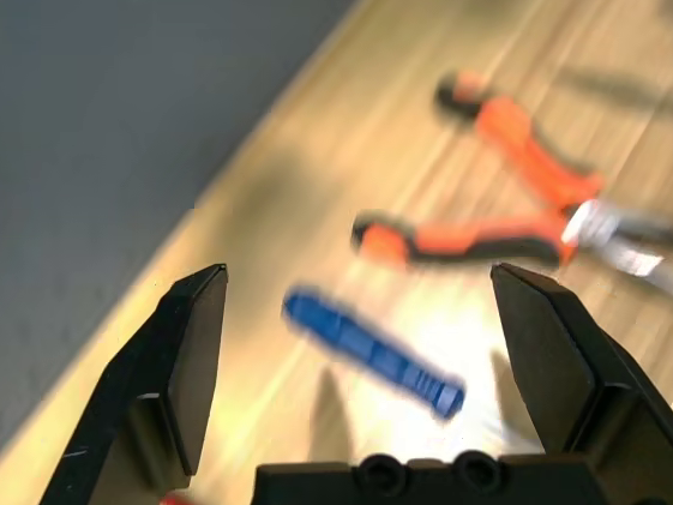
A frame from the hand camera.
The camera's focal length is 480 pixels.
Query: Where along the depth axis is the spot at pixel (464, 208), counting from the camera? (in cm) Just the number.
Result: 22.0
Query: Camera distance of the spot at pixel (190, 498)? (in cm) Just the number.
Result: 21.0
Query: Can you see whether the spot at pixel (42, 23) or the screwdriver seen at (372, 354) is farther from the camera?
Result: screwdriver seen at (372, 354)
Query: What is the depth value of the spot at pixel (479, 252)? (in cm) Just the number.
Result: 20.9
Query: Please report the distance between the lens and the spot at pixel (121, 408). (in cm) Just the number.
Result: 7.6
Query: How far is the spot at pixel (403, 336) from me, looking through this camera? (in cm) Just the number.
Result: 20.8
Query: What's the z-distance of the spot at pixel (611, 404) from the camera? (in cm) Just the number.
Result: 8.0
